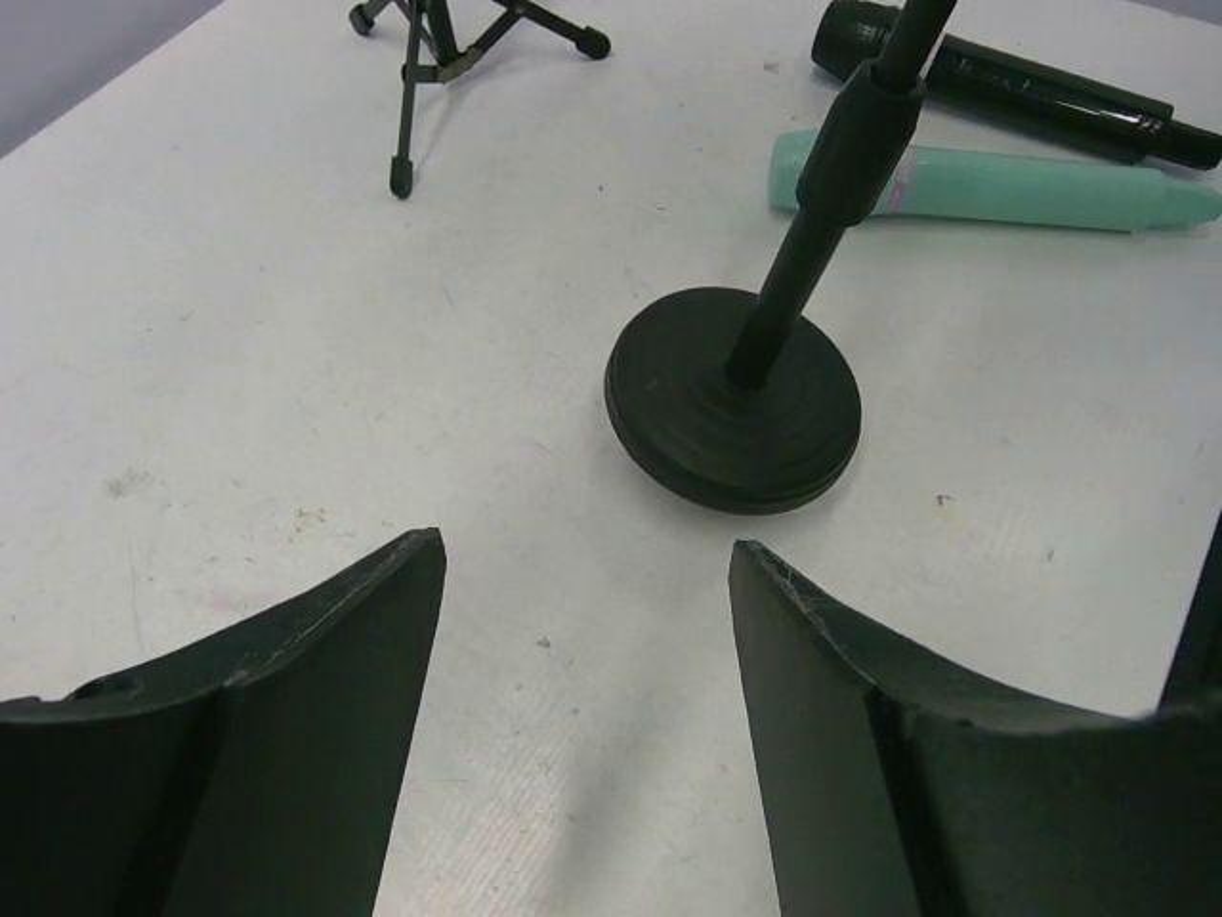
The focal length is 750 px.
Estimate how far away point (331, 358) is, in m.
0.393
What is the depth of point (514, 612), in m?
0.326
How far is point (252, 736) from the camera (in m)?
0.074
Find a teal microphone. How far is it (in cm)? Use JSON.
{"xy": [936, 182], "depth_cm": 39.2}
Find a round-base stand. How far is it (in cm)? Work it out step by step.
Position in the image: (728, 447)
Edge pixels: (616, 344), (848, 461)
Span in pixels = √((848 - 616)² + (461 - 344)²) = 260 px
Actual span ≈ 10.8 cm
Depth = focal length × actual span / span in pixels = 750 × 10.8 / 260 = 31.2 cm
